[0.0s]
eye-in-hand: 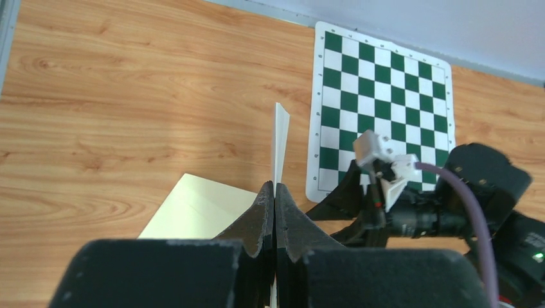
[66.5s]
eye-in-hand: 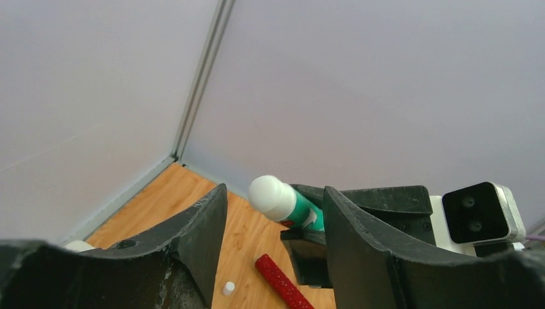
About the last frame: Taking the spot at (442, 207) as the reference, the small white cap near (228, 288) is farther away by 353 millimeters.
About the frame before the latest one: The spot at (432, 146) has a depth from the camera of 557 millimeters.
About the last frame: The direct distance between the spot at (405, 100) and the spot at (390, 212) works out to 585 millimeters.
